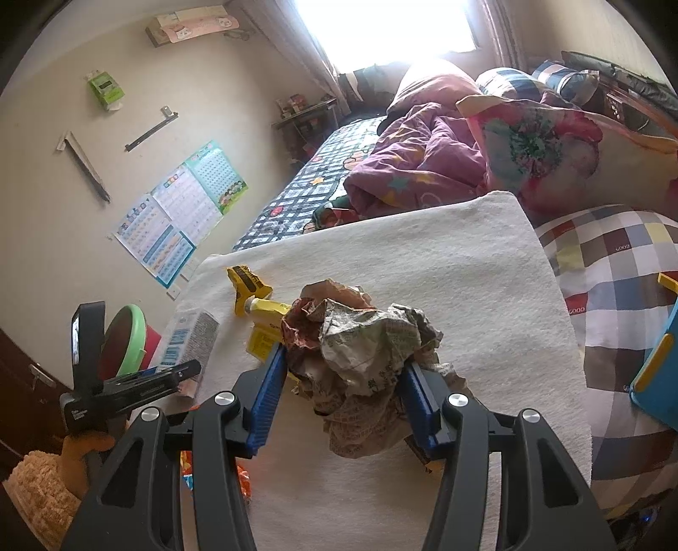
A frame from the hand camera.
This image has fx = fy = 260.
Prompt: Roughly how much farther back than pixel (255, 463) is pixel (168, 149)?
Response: My estimate is 48.9 in.

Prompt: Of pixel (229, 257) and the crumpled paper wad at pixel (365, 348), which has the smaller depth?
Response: The crumpled paper wad at pixel (365, 348) is in front.

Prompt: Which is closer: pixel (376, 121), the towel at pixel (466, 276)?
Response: It looks like the towel at pixel (466, 276) is nearer.

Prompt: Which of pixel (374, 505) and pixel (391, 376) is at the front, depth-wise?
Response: That would be pixel (391, 376).

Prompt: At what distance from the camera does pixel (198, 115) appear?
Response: Its depth is about 62.7 in.

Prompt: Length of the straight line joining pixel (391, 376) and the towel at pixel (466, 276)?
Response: Approximately 6.7 in.

